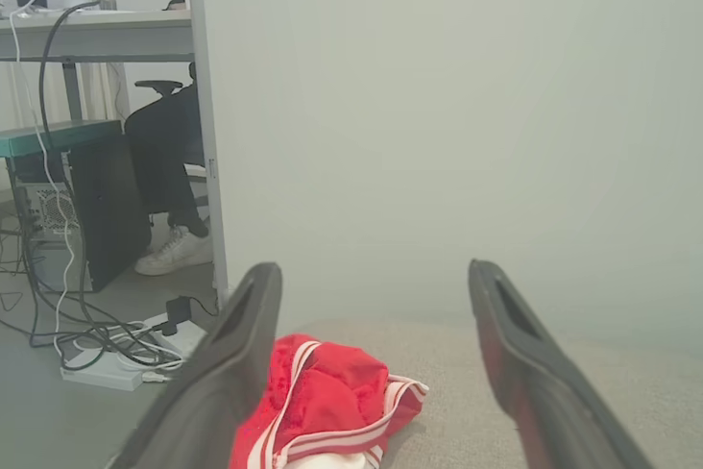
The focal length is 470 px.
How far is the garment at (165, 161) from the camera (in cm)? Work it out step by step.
Actual span ≈ 47.8 cm
Edges: (159, 98), (172, 225)
Span in the image = √((172 − 159)² + (225 − 98)²) = 128 px
Depth = focal length × actual span / span in the image = 470 × 47.8 / 128 = 175.5 cm
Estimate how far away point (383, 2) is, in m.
0.73
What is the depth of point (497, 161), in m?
0.76
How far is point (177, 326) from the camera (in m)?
1.28
